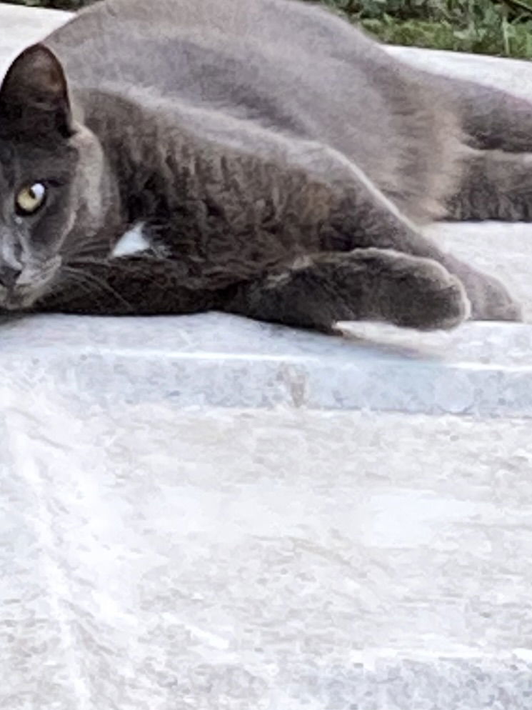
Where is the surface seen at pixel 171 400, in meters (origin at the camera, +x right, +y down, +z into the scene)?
(-0.07, 0.04, 1.68)

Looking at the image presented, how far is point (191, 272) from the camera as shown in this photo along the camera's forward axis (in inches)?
79.2

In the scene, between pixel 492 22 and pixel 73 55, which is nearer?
pixel 73 55

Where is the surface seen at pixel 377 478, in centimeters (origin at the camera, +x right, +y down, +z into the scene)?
(8, 9, 159)

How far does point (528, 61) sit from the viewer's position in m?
3.50

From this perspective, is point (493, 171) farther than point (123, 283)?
Yes

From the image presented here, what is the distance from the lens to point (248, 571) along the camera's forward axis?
141 cm

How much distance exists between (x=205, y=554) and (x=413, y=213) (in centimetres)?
108

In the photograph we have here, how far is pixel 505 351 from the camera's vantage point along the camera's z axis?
1836 mm

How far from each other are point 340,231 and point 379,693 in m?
0.86

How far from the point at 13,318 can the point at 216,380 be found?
24cm

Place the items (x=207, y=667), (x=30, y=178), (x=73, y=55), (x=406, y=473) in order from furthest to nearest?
(x=73, y=55)
(x=30, y=178)
(x=406, y=473)
(x=207, y=667)

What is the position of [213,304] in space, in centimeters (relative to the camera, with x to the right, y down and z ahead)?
(-5, -5, 198)

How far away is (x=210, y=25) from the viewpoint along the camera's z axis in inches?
103

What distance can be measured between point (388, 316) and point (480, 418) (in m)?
0.22

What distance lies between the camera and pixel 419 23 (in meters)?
4.39

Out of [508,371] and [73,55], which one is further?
[73,55]

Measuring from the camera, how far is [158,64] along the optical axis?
93.7 inches

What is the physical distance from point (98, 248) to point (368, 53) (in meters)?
0.82

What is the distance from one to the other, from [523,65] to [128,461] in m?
1.55

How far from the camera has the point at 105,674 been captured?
125 centimetres

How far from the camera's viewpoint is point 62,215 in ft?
6.38

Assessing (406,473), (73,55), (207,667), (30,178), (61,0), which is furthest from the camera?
(61,0)
